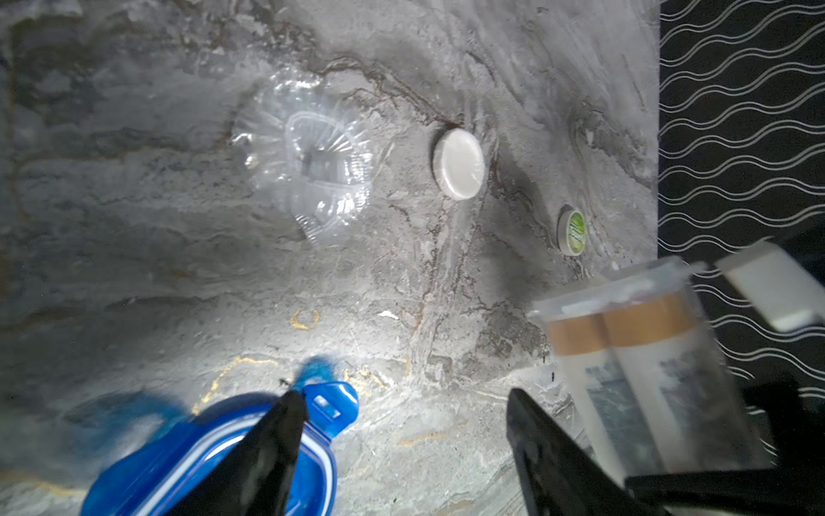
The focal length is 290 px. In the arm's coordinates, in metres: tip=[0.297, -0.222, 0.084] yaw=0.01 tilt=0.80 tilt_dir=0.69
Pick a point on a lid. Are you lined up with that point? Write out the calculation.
Lid: pixel (459, 170)
Going straight down, the gripper lands at: (322, 348)
Error right in the image ≈ 0.091 m
Error up in the image ≈ 0.097 m
Image right, in the arm's axes = (cos(yaw), sin(yaw)) = (cos(0.01), sin(0.01)) = (1.000, 0.010)
Image up, in the arm's axes = (-sin(yaw), cos(yaw)) = (-0.010, 1.000)
Move = error right × image right + error up × image up = 0.091 × (1.000, 0.010) + 0.097 × (-0.010, 1.000) = (0.090, 0.098) m
New position = tip + move = (0.297, -0.222) + (0.090, 0.098) = (0.387, -0.124) m
Distance to move = √(0.090² + 0.098²) = 0.133 m
Lined up (within 0.02 m)? 0.133 ≥ 0.02, so no
